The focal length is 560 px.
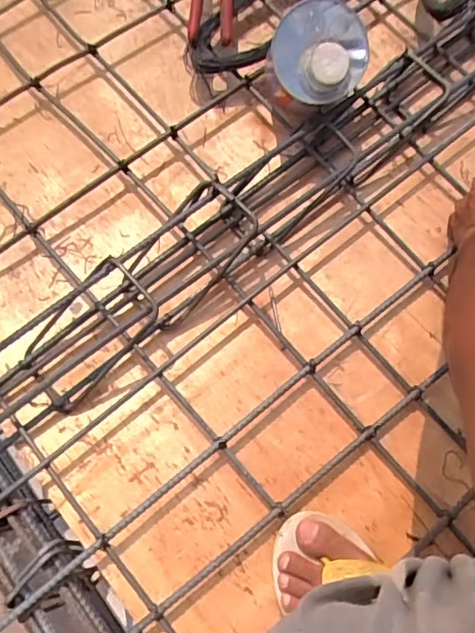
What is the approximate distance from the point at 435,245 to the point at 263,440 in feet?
0.978

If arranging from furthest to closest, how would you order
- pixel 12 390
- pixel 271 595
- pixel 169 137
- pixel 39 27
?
1. pixel 39 27
2. pixel 169 137
3. pixel 12 390
4. pixel 271 595

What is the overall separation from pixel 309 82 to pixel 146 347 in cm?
33.0

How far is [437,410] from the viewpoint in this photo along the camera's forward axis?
58.3 centimetres

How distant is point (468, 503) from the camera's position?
0.543 metres

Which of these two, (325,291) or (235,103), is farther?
(235,103)

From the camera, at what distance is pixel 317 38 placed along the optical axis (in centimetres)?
58.7

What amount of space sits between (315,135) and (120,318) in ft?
1.019

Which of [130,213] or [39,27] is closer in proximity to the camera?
[130,213]

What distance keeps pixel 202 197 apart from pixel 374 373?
0.854ft

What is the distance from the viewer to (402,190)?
2.165 ft

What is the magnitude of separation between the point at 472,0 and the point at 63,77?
0.495m

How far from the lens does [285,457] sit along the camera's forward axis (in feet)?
1.868

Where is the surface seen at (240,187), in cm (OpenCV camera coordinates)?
(0.3, -14.2, 62.5)

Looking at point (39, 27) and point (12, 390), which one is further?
point (39, 27)

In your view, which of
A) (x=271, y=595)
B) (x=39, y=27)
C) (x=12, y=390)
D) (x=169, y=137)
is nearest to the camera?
(x=271, y=595)

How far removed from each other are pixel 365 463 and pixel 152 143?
1.403 feet

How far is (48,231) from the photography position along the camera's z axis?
0.652 m

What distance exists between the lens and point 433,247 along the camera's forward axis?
0.643 metres

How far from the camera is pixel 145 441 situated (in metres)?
0.575

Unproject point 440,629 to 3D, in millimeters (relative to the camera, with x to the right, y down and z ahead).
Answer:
(51, 78, 136)

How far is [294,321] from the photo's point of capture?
614mm

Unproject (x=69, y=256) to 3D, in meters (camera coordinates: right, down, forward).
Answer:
(-0.192, -0.068, 0.642)
